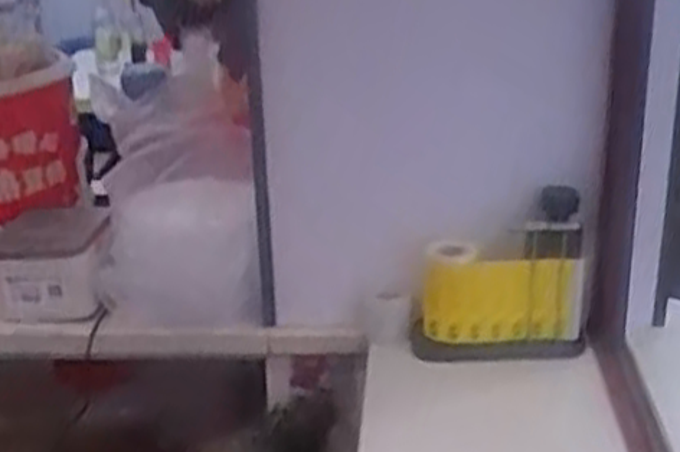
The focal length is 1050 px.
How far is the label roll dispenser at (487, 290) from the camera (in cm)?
104.1
